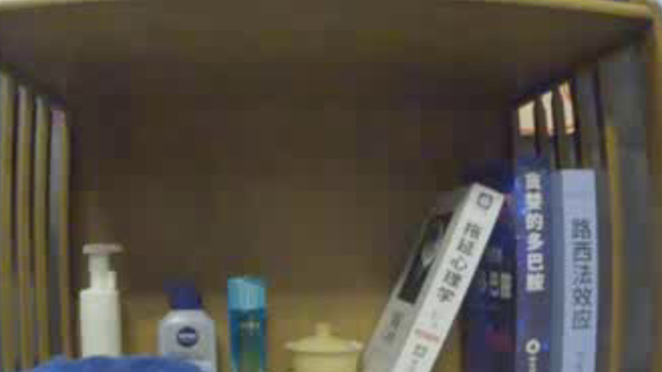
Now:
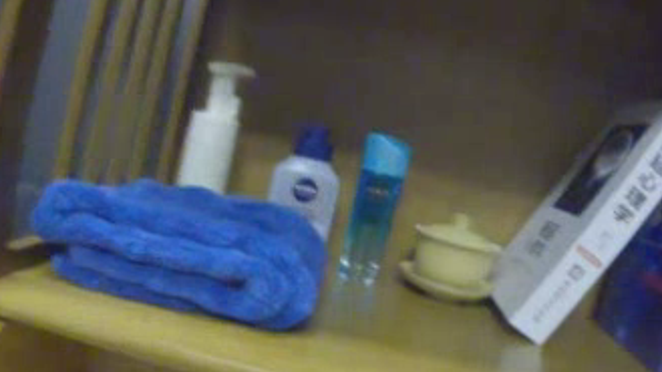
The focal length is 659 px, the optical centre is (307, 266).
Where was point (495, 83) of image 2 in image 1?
[320, 203]
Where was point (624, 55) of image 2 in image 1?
[435, 146]
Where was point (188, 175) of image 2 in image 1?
[88, 346]
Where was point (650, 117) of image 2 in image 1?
[454, 206]
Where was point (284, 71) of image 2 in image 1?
[146, 231]
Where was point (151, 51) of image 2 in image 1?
[33, 242]
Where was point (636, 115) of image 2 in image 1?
[446, 205]
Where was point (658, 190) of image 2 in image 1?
[470, 266]
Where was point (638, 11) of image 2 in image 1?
[427, 107]
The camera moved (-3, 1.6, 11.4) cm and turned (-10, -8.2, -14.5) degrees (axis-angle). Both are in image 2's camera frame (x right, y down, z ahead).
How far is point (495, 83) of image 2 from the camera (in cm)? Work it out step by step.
In image 1: (320, 203)
Lens distortion: too large to triangulate
Estimated depth ≈ 62.0 cm
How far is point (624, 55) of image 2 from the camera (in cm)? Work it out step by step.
In image 1: (435, 146)
Lens distortion: too large to triangulate
Estimated depth ≈ 59.8 cm
